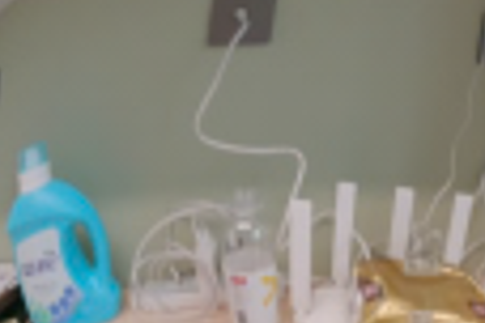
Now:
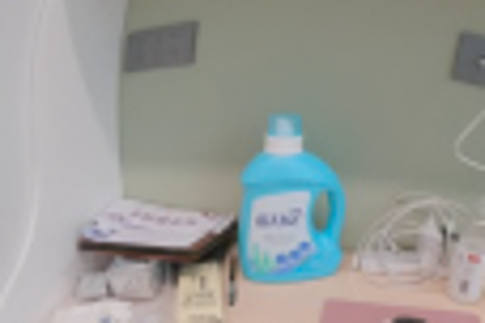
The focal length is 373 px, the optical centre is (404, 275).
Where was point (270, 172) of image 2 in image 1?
[24, 213]
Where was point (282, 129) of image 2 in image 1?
[31, 161]
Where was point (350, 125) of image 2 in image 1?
[108, 136]
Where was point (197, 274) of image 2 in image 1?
out of view
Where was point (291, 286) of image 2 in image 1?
out of view
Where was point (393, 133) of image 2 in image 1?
[150, 133]
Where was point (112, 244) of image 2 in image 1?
out of view
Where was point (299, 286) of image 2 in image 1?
out of view
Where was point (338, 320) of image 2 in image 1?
out of view
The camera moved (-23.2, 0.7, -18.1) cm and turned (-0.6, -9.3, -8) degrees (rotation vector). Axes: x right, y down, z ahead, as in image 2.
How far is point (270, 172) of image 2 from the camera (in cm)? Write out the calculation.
Same point in image 1: (24, 213)
Lens distortion: too large to triangulate
Depth ≈ 51.6 cm
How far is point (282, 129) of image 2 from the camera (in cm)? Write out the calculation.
Same point in image 1: (31, 161)
Lens distortion: too large to triangulate
Depth ≈ 50.3 cm
